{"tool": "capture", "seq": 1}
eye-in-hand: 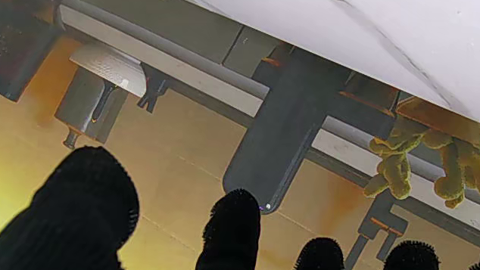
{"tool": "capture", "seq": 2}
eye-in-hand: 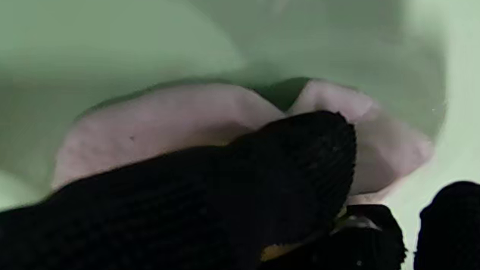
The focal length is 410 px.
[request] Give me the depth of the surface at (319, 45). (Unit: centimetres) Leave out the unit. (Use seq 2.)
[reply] 8.8
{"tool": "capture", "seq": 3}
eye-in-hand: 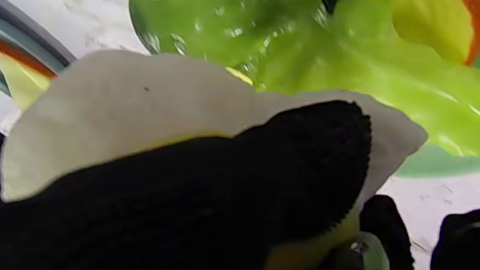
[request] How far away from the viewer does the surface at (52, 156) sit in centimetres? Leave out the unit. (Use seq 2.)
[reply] 9.3
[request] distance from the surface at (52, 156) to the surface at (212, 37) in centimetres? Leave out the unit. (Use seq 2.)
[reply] 4.3
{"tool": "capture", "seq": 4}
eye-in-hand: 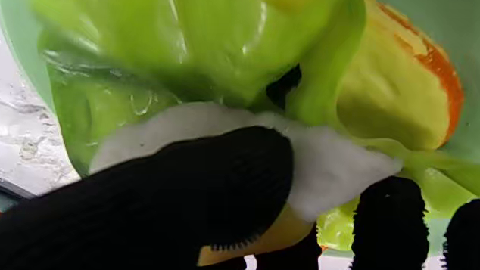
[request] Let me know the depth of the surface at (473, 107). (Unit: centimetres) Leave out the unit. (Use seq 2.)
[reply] 10.6
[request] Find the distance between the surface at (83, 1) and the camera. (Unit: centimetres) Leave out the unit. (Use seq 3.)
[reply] 29.0
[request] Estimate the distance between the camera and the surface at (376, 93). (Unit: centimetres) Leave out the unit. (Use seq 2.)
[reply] 10.2
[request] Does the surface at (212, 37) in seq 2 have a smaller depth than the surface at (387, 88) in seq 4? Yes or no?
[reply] yes
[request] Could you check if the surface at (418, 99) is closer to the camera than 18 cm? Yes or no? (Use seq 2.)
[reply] yes
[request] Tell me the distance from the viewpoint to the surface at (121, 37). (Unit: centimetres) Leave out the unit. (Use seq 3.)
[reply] 30.3
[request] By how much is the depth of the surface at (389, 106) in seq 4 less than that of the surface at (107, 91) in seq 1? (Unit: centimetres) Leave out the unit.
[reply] 56.0
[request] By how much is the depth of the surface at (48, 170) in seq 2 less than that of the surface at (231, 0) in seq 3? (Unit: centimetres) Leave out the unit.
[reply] 7.6
